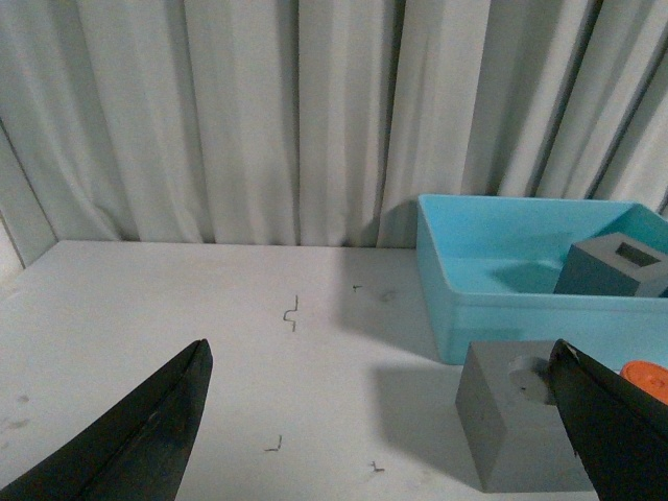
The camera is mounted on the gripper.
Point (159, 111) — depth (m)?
About 0.531 m from the camera.
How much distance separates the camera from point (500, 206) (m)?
It's about 0.587 m away.
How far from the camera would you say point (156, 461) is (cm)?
It's 7.6 cm away.
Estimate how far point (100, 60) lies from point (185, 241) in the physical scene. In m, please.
roughly 0.268 m
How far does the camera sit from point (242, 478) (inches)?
It's about 13.3 in away.
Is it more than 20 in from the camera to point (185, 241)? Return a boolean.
True
